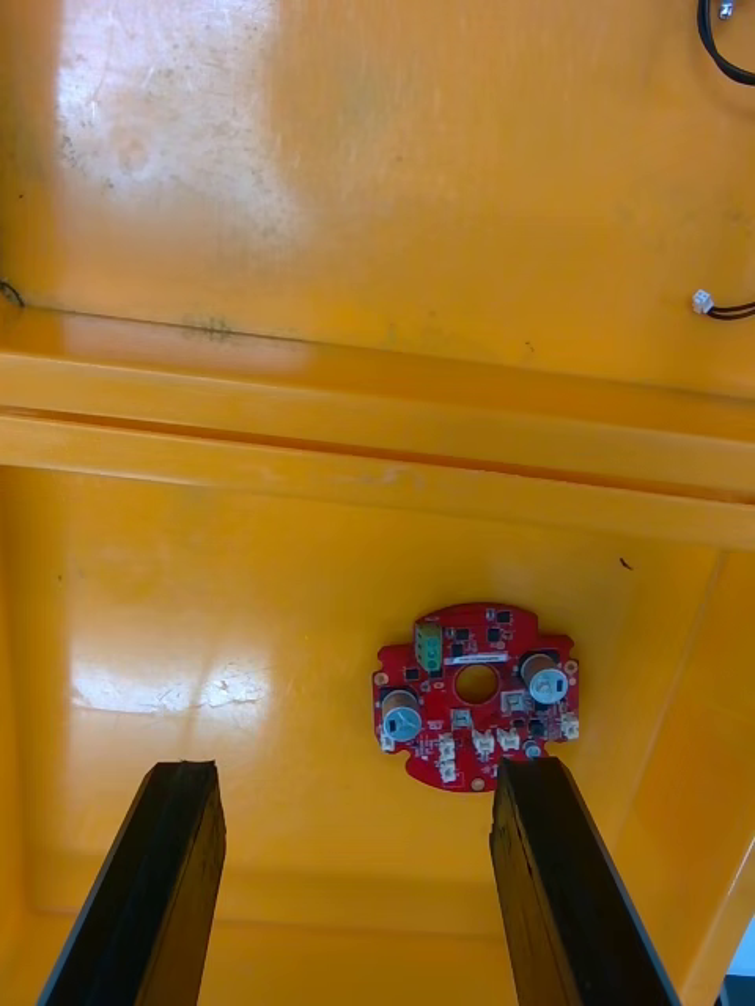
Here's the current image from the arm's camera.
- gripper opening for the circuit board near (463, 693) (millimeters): 91
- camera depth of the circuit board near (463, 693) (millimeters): 279
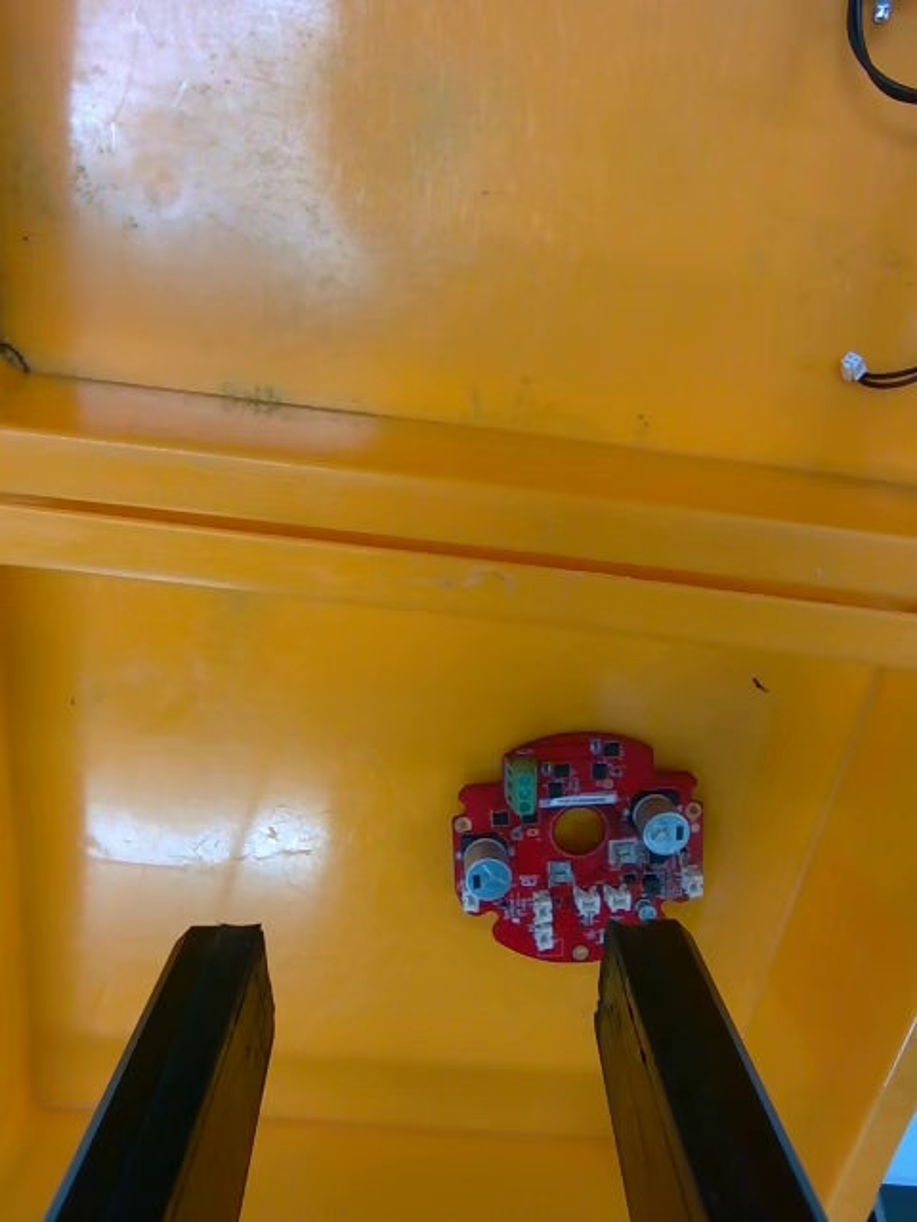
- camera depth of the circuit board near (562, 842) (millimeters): 280
